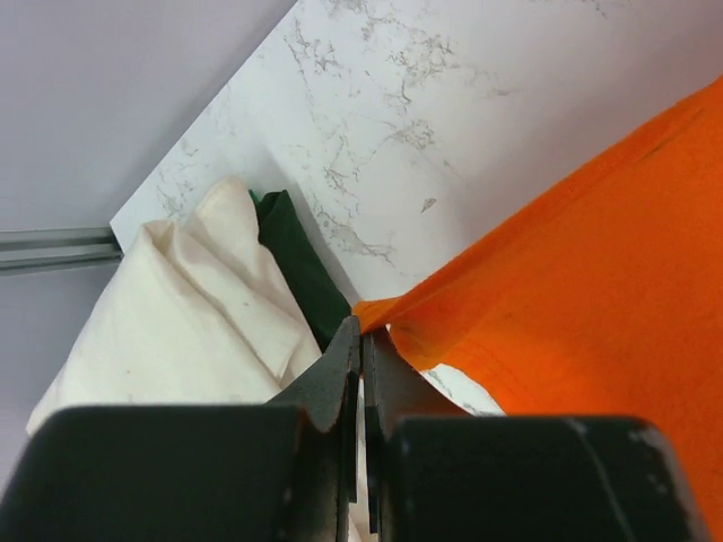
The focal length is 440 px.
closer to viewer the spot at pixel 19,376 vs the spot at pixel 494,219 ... the spot at pixel 494,219
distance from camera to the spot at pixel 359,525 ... 9.4cm
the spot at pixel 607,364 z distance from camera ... 18.4cm
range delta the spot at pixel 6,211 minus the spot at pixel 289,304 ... 8.8cm
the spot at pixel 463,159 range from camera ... 26.6cm
